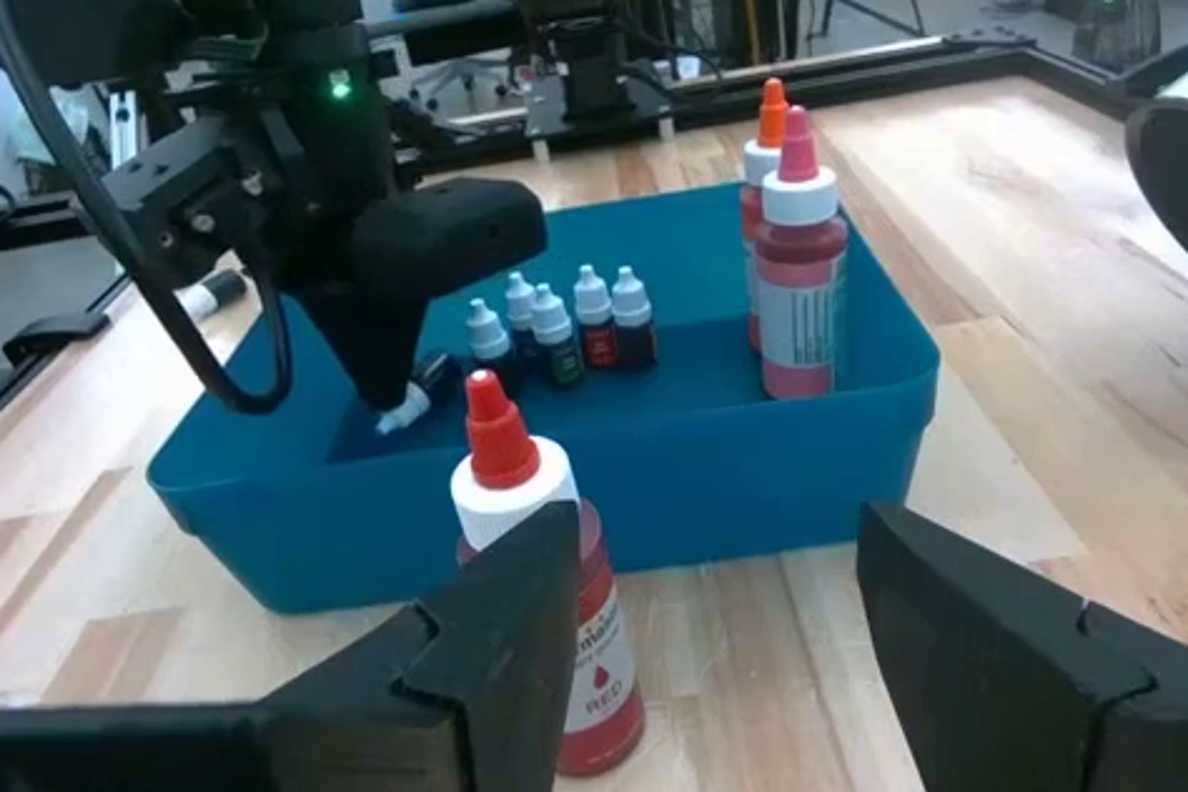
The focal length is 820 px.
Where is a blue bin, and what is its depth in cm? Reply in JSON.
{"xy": [725, 474], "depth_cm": 25.3}
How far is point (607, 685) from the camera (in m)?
0.21
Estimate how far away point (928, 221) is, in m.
0.49
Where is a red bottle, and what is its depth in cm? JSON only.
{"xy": [803, 231], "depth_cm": 30.1}
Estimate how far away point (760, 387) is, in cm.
36.8
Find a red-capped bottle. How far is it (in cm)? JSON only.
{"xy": [515, 474], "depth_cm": 17.6}
